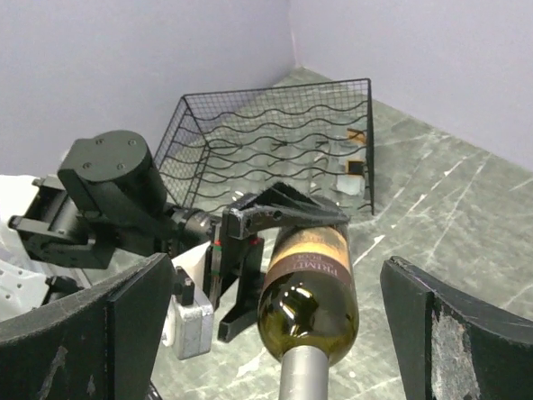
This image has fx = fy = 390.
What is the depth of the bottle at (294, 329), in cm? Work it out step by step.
Physical size ~ 6.8 cm
Edges: (259, 331), (358, 327)
Size in the image = sqrt((358 - 259)**2 + (331 - 327)**2) = 99 px
Depth = focal length * physical size / size in the image = 390 * 6.8 / 99 = 26.8 cm
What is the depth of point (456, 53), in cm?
67.1
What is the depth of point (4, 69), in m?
0.63
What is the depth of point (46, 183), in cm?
35.8
